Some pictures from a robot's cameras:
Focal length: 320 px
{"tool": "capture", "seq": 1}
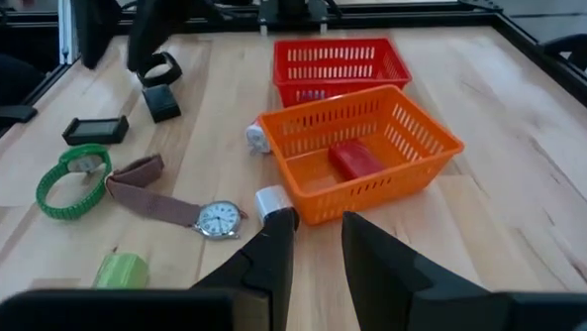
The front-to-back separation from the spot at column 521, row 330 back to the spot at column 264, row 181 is 28.9 centimeters.
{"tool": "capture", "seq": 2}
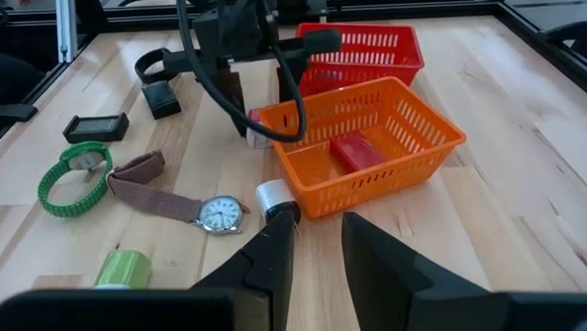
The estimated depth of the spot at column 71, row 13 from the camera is 51.8 centimeters.
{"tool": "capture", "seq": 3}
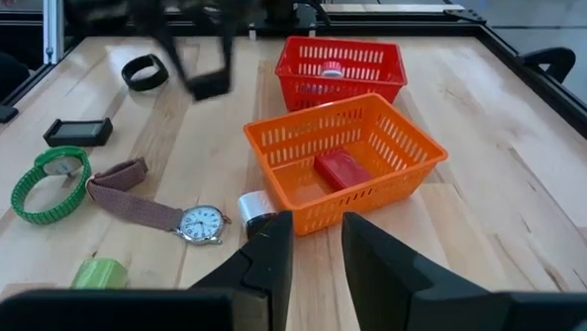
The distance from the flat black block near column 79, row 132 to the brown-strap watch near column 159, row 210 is 16.1 centimeters.
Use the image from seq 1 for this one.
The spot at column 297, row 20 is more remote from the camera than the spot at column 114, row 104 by 15.1 centimeters.
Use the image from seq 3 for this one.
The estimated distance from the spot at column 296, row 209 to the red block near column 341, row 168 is 10.1 centimeters.
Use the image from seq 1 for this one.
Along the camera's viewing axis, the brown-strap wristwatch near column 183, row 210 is 29.5 centimeters out.
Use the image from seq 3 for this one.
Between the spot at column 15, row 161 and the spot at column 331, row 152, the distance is 34.4 centimeters.
